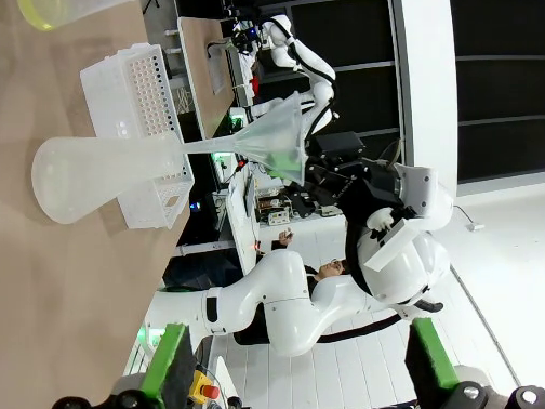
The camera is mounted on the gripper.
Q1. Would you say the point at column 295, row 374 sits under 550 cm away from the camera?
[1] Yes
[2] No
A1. [1] Yes

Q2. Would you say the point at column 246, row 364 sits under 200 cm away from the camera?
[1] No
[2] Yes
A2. [1] No

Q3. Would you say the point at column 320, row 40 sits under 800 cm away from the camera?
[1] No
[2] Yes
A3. [2] Yes

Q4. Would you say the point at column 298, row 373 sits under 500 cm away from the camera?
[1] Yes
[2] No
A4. [1] Yes

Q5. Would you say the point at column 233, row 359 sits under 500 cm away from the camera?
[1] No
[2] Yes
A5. [2] Yes

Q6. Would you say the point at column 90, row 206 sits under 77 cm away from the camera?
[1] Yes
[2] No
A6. [1] Yes

